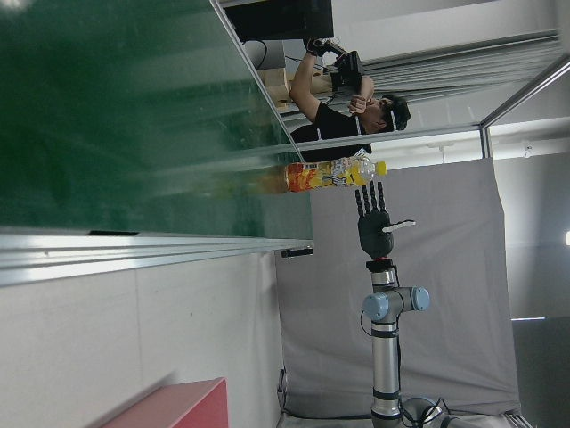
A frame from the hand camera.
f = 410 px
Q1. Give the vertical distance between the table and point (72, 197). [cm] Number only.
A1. 0.0

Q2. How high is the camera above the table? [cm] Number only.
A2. 11.6

